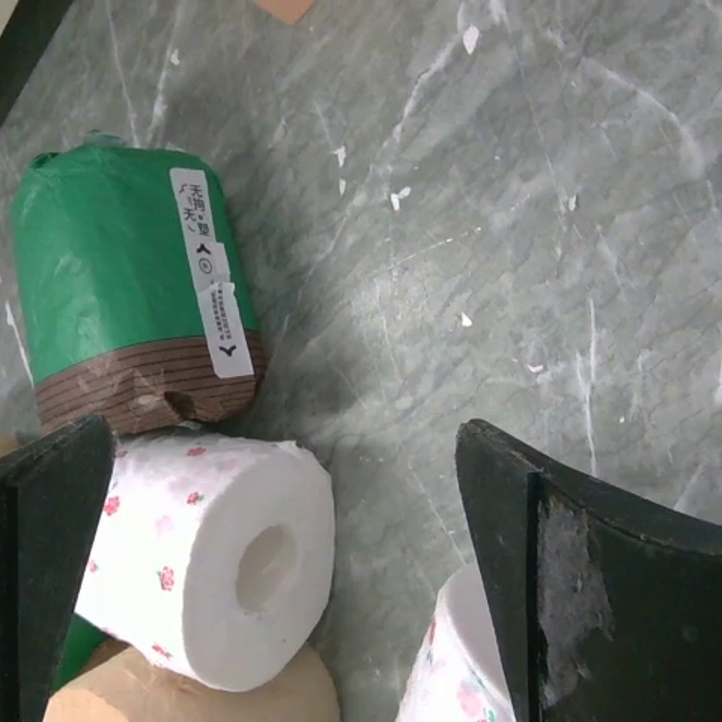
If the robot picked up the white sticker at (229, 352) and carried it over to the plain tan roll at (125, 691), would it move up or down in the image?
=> down
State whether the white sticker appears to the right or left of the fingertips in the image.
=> left
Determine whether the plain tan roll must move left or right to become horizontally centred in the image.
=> right
